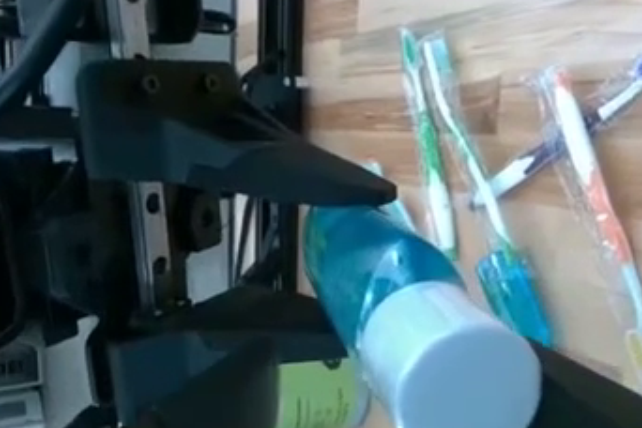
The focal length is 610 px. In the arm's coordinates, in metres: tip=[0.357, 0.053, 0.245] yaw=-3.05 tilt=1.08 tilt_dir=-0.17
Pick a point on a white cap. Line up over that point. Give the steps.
White cap: at (455, 383)
Going straight down, the gripper lands at: (392, 359)
Offset right in the image ≈ 0.023 m
Offset up in the image ≈ 0.003 m
Image right, in the arm's axes = (cos(yaw), sin(yaw)) = (cos(-3.05), sin(-3.05)) = (-0.996, -0.091)
Image up, in the arm's axes = (-sin(yaw), cos(yaw)) = (0.091, -0.996)
Move = offset right * image right + offset up * image up = 0.023 * (-0.996, -0.091) + 0.003 * (0.091, -0.996) = (-0.023, -0.005) m
Target = tip + move = (0.357, 0.053) + (-0.023, -0.005) = (0.334, 0.048) m
Length of the move = sqrt((-0.023)^2 + (-0.005)^2) = 0.024 m
Lined up already (within 0.02 m)? 0.024 >= 0.02, so no
